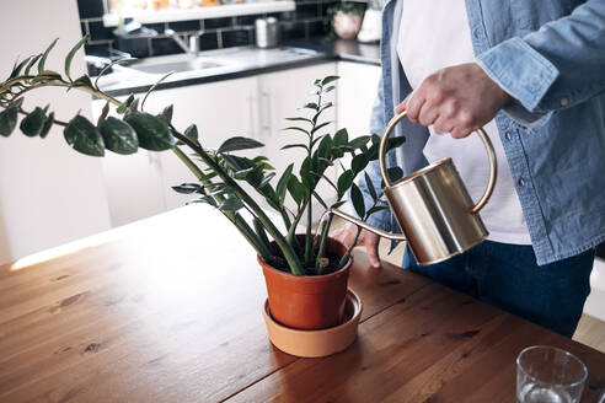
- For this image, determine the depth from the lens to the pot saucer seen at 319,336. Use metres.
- 1.495 m
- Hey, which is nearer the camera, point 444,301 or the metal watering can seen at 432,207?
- The metal watering can seen at 432,207
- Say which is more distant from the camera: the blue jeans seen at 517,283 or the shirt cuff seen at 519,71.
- The blue jeans
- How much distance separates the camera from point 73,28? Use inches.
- 107.0 in
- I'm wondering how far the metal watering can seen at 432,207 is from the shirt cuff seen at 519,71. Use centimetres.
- 25.8 cm
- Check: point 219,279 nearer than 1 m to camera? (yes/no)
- No
